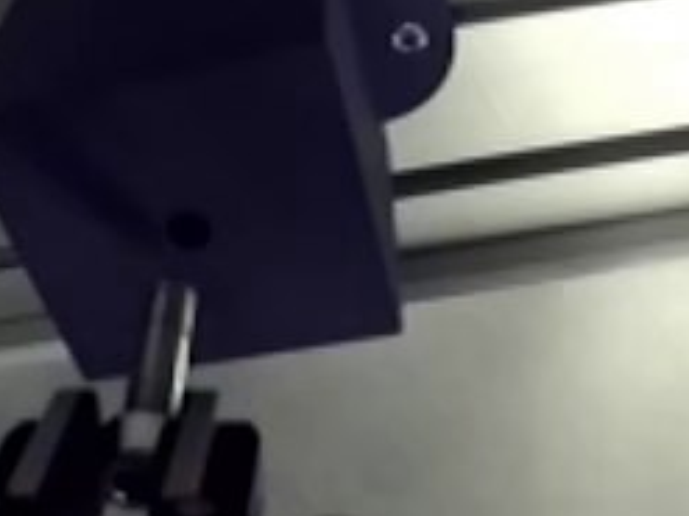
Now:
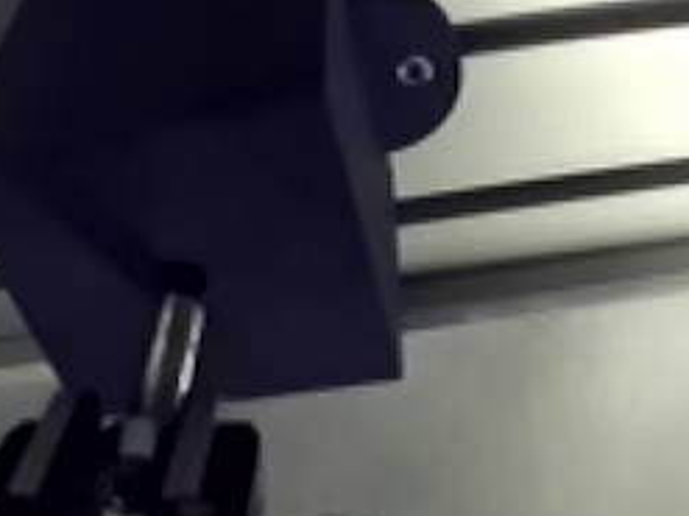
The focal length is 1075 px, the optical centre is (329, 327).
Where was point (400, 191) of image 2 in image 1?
[396, 162]
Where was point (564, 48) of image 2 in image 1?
[554, 19]
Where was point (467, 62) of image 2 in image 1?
[459, 33]
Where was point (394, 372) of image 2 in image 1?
[395, 327]
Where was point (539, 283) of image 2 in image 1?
[533, 254]
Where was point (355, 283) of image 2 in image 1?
[356, 240]
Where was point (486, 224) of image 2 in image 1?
[480, 196]
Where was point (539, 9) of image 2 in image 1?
out of view
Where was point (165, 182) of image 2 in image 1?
[171, 130]
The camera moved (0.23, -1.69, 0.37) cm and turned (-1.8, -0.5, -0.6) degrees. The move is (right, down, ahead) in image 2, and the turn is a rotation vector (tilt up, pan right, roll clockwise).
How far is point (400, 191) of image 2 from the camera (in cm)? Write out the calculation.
In image 1: (396, 162)
Lens distortion: small
Corrected for the turn = (396, 162) rotated by (1.8, 0.5, 0.6) degrees = (408, 128)
Shift in y = 128 − 191 = -63 px
Pixels from centre = 128 − 327 = -199 px
Depth = (focal length × move down − pixels from centre × move ahead) ÷ shift = (1075 × (-1.69) − (-199) × 0.37) ÷ (-63) = (-1816.75 − (-73.63)) ÷ (-63) = -1743.12 ÷ (-63) = 27.7 cm
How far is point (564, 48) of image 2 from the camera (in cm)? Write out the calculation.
In image 1: (554, 19)
Lens distortion: too large to triangulate
Estimated depth ≈ 24.7 cm
